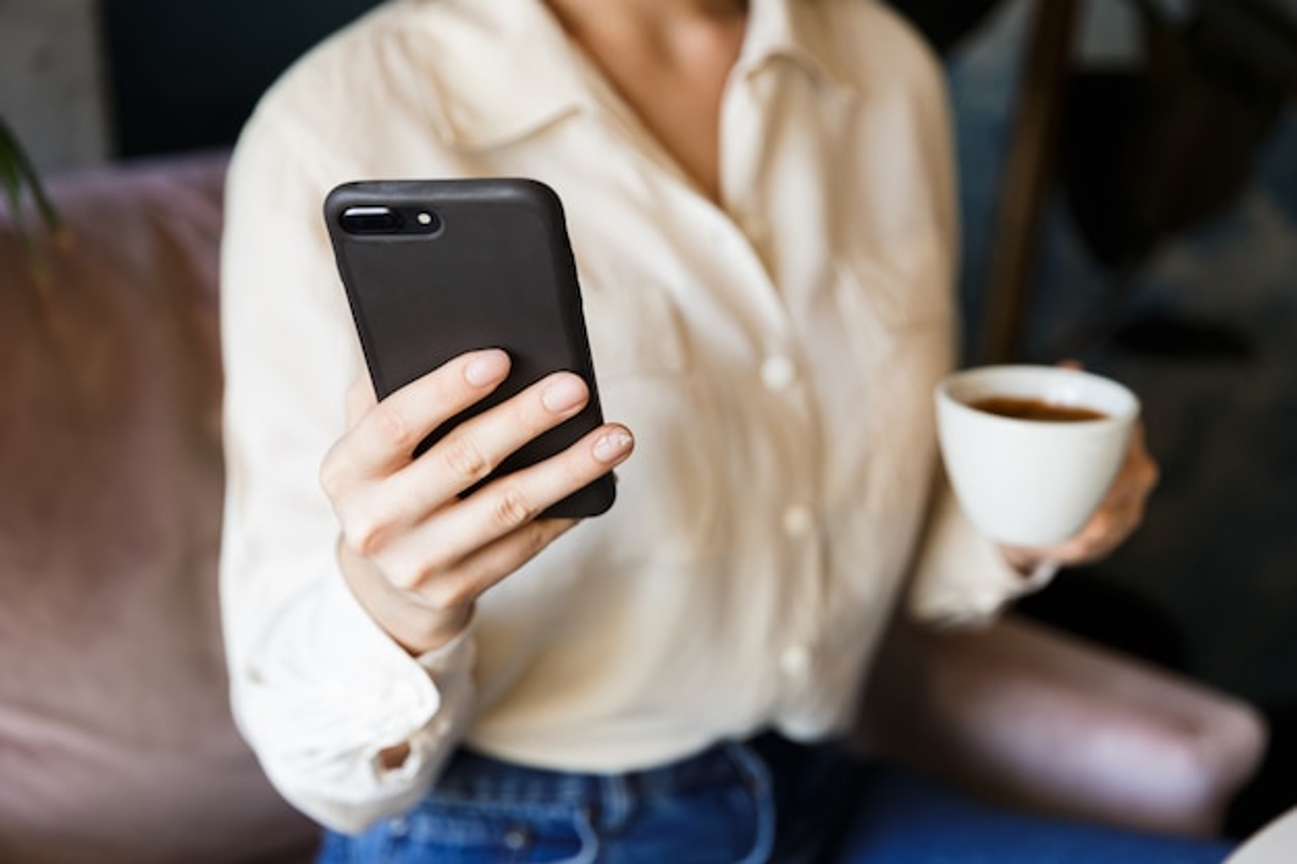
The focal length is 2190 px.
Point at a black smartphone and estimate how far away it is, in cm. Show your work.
Position in the image: (467, 295)
Endpoints: (367, 183), (612, 502)
Size in pixels = √((612 - 367)² + (502 - 183)²) = 402 px
Actual size ≈ 16.0 cm
Distance = focal length × actual size / size in pixels = 2190 × 16.0 / 402 = 87.2 cm
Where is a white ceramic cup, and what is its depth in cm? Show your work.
Position in the image: (1030, 450)
Endpoints: (943, 456), (1128, 442)
Size in pixels = √((1128 - 943)² + (456 - 442)²) = 186 px
Actual size ≈ 8.6 cm
Distance = focal length × actual size / size in pixels = 2190 × 8.6 / 186 = 101.3 cm
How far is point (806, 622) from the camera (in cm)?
115.4
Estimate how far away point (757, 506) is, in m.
1.129
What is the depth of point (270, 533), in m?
1.048
